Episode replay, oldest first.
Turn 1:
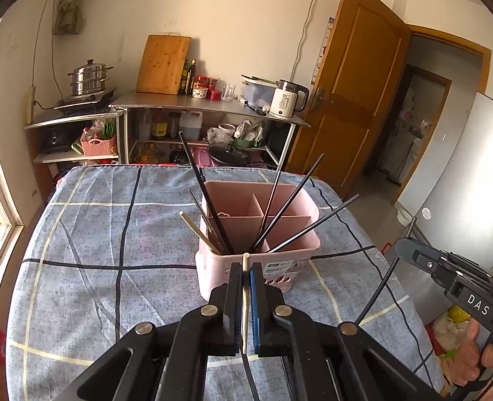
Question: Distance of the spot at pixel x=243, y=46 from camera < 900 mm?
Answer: no

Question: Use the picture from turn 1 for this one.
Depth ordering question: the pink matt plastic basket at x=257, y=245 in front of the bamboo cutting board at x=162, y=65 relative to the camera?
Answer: yes

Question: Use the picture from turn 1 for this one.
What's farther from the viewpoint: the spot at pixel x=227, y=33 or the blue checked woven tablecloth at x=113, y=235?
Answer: the spot at pixel x=227, y=33

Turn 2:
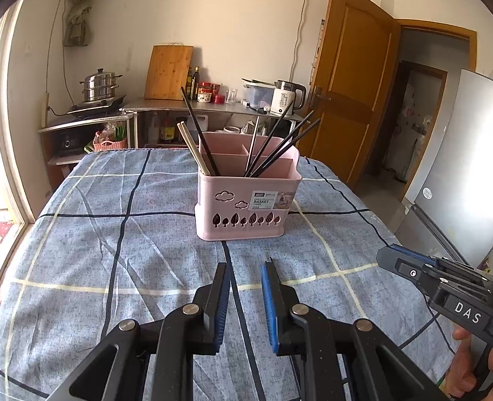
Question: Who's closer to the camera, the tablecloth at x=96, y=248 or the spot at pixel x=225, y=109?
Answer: the tablecloth at x=96, y=248

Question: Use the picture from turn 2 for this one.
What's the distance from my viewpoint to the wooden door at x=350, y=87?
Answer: 1323 mm

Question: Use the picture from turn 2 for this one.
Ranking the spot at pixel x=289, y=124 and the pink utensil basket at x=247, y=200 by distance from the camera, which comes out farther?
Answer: the spot at pixel x=289, y=124

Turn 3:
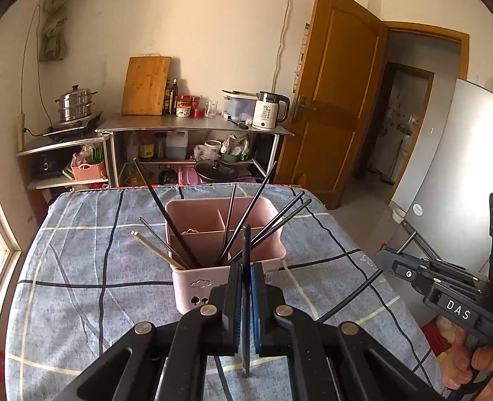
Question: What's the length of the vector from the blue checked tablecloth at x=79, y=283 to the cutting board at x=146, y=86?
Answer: 1393 mm

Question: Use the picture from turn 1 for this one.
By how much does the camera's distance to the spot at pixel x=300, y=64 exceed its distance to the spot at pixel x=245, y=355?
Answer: 1191 mm

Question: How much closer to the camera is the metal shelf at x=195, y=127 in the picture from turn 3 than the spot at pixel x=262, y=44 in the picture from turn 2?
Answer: 218 mm

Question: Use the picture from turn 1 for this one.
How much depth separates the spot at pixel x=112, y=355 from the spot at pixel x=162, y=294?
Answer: 216 mm

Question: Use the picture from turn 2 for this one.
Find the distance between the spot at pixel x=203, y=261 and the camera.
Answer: 280 mm

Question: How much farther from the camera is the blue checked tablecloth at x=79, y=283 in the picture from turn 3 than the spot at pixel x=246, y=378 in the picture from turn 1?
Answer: 62 mm

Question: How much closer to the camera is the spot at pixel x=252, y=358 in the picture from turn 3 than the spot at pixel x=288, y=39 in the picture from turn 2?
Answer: 1109 mm

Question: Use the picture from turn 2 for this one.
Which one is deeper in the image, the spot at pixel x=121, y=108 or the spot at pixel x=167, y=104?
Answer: the spot at pixel x=167, y=104

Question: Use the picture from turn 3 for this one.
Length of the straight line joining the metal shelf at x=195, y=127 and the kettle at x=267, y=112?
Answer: 436 mm

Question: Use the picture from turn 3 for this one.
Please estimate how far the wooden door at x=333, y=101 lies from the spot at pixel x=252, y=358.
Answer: 1624 mm

